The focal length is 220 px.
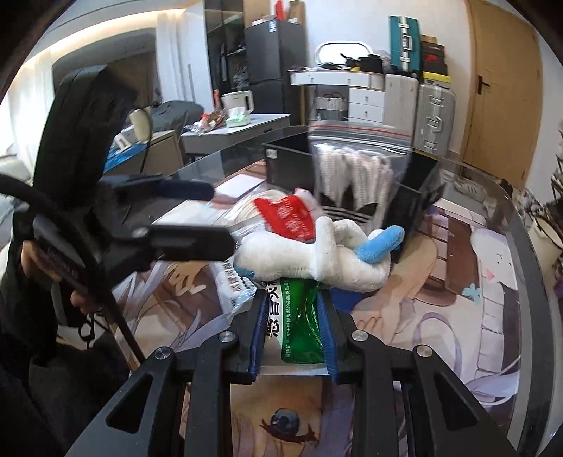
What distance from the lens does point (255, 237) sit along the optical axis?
123 millimetres

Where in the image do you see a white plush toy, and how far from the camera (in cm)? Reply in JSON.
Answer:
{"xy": [316, 254], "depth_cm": 11.2}

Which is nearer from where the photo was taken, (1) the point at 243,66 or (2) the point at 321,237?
(2) the point at 321,237

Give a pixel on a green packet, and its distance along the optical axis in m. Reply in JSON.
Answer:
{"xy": [301, 327], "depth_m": 0.104}

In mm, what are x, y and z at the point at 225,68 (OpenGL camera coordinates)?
(-911, 2384, -2096)

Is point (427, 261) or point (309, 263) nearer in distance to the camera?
point (309, 263)

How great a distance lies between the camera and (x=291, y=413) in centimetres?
9.9

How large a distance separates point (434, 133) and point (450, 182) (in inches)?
63.98

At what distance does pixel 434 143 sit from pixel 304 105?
5.015 ft

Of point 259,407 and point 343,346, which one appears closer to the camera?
point 343,346

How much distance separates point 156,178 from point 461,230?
0.350 m

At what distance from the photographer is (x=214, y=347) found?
6.9 centimetres

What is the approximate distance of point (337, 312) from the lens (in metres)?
0.094

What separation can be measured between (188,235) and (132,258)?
1.18 inches

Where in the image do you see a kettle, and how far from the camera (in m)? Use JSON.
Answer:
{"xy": [239, 102], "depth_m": 1.175}

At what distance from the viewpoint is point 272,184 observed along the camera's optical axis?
9.81 inches

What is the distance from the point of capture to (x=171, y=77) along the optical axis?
2256 mm

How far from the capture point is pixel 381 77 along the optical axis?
140.3 centimetres

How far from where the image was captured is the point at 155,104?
2.999m

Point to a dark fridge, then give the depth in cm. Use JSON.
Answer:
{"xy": [271, 66], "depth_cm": 177.2}

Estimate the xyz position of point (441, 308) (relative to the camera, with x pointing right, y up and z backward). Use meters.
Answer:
(0.125, -0.054, -0.144)
